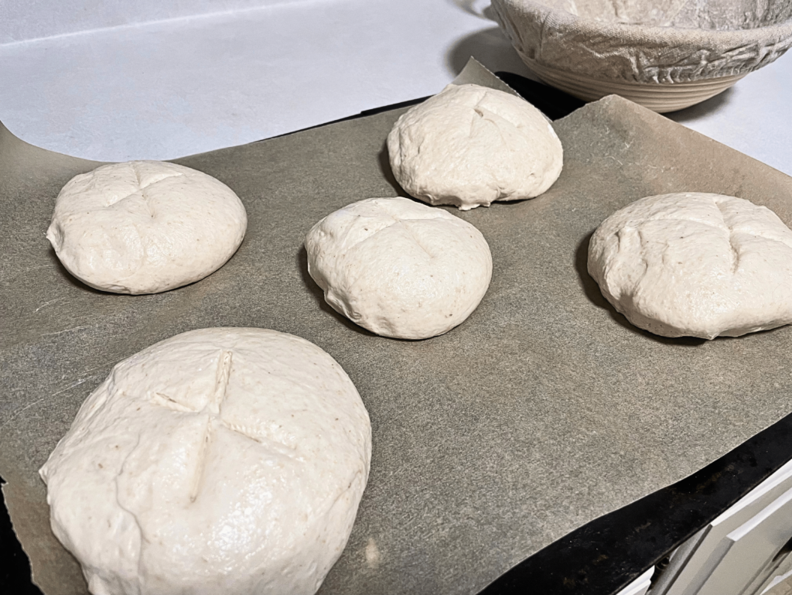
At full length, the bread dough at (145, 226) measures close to 0.11 metres.
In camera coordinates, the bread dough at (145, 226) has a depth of 0.45 metres.
